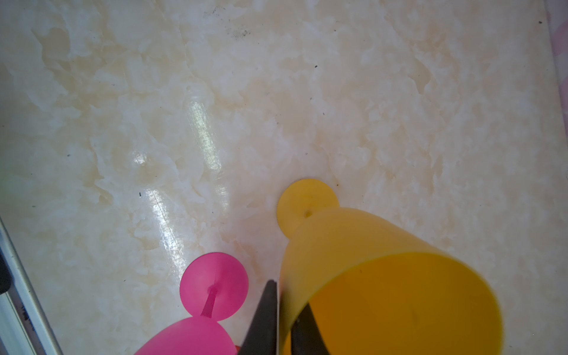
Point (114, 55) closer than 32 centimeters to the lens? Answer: Yes.
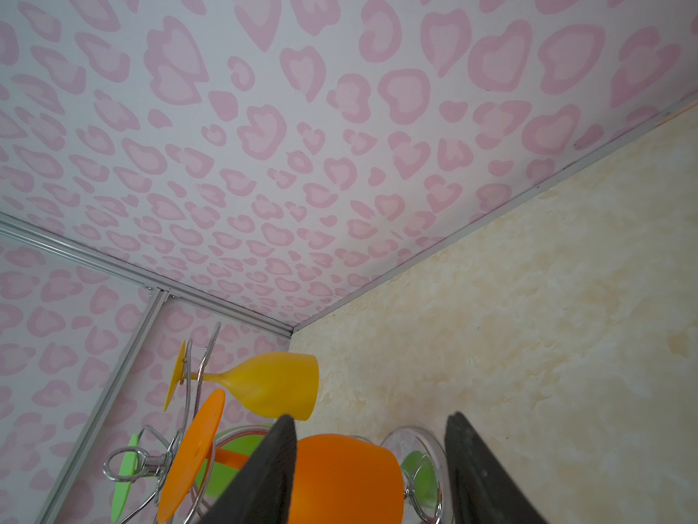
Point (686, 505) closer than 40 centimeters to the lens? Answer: Yes.
